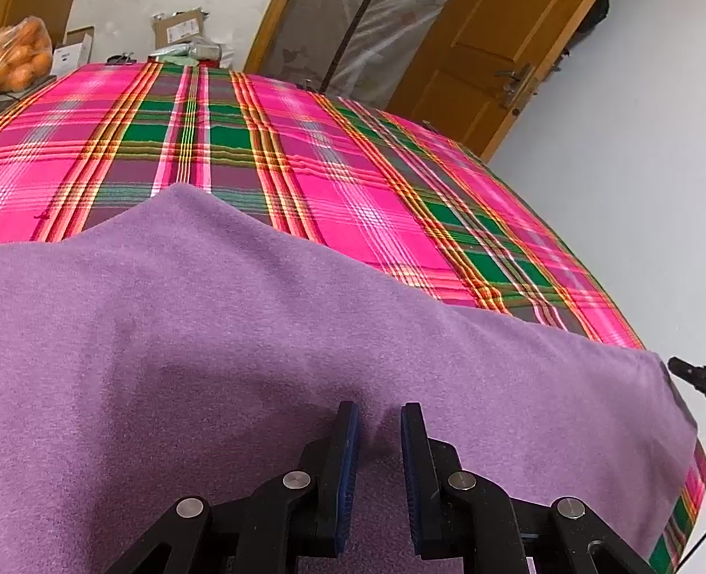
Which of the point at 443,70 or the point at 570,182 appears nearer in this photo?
the point at 570,182

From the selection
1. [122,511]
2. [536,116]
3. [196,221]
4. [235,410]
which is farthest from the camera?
[536,116]

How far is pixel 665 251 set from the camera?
67.7 centimetres

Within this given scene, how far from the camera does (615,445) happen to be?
16.2cm

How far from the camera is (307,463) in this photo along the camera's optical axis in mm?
84

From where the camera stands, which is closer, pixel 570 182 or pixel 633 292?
pixel 633 292

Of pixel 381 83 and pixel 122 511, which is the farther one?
pixel 381 83

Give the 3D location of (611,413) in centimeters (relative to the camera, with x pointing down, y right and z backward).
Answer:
(8.4, 17.9, -18.4)

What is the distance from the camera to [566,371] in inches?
7.58

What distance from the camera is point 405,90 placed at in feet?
5.43

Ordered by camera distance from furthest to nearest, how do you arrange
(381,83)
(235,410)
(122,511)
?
(381,83), (235,410), (122,511)

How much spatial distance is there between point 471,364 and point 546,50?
3.693ft

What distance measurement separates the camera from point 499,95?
3.183 ft

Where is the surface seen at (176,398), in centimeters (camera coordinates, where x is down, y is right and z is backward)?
(3.4, -5.8, -10.0)

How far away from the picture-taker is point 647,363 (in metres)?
0.27

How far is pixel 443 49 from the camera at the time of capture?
1361 millimetres

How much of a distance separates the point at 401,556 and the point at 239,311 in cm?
10.5

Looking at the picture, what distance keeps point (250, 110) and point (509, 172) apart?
1175 mm

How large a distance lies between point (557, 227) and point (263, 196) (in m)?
1.10

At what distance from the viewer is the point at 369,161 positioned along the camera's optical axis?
0.34m

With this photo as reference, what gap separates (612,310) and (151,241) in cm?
48.3

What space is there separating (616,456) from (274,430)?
0.20 meters

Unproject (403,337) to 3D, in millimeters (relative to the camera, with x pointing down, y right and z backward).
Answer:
(22, 22, -153)
